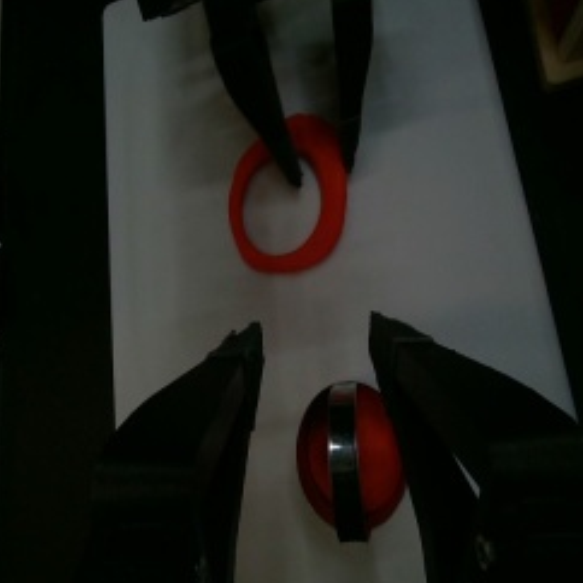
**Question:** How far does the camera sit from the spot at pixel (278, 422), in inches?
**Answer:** 8.5 in

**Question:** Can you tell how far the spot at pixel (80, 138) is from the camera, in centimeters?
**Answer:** 28.3 cm

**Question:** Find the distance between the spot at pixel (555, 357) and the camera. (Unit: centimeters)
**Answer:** 19.0 cm

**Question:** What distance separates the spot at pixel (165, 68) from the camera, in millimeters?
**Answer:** 274 mm

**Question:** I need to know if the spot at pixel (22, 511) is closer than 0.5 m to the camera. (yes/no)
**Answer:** yes

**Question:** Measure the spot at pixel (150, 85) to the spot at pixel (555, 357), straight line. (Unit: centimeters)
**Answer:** 28.8 cm

